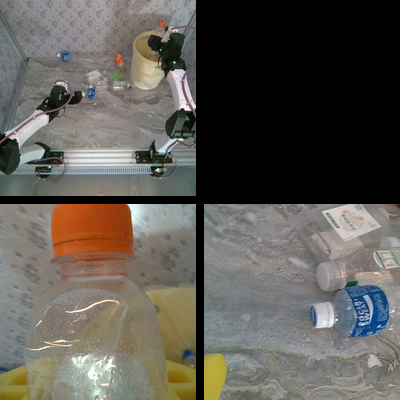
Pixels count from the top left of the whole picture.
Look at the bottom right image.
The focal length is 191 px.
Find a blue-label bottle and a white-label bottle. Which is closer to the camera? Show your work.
Blue-label bottle: at (364, 311), depth ~ 21.6 cm
White-label bottle: at (347, 225), depth ~ 28.9 cm
Comparison: 21.6 < 28.9
Answer: blue-label bottle
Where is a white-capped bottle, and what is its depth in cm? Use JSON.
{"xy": [352, 273], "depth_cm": 25.9}
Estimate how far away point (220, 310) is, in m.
0.230
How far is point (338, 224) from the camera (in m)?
0.284
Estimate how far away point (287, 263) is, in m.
0.289
